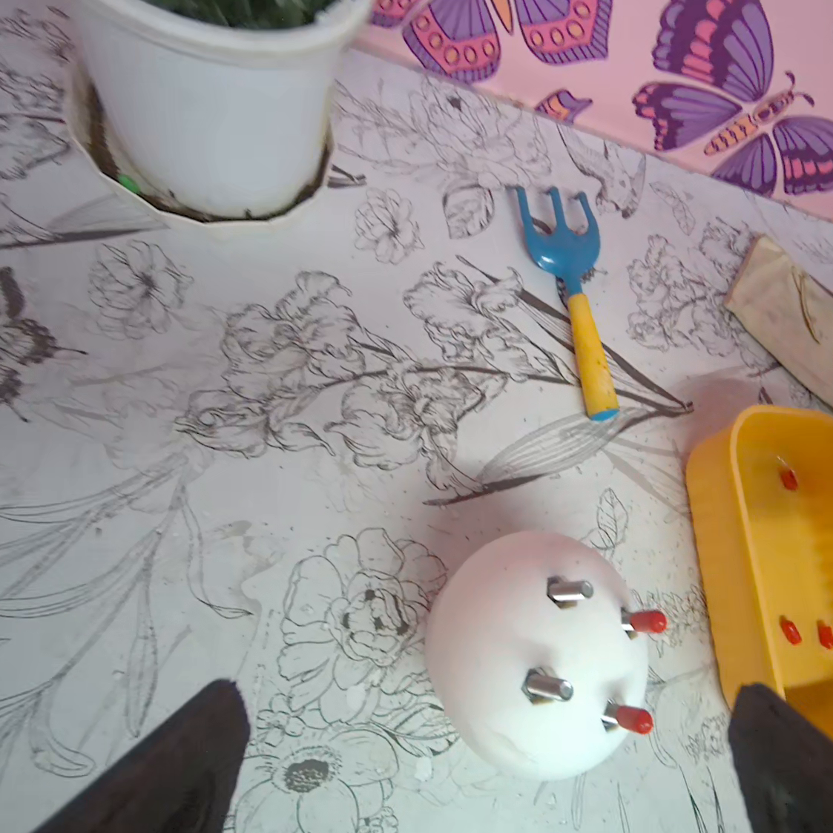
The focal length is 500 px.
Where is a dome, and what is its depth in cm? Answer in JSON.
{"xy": [497, 633], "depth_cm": 24.0}
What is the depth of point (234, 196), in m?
0.321
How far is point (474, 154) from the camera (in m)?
0.460
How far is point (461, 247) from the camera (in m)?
0.421
